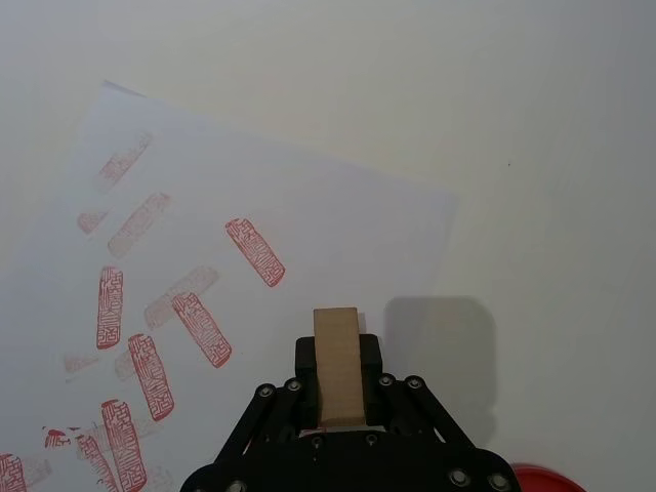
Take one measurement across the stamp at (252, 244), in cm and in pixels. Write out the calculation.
Actual span ≈ 4.0 cm
Edges: (233, 219), (279, 281)
Apparent span = √((279 - 233)² + (281 - 219)²) = 77 px
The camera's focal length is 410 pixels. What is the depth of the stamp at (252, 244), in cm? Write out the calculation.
Depth = focal length · actual span / apparent span = 410 · 4.0 / 77 = 21.3 cm
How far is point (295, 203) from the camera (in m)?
0.207
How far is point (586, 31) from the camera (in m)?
0.217
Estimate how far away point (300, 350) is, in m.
0.162
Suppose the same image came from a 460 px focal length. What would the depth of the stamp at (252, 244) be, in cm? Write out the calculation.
Depth = focal length · actual span / apparent span = 460 · 4.0 / 77 = 23.9 cm
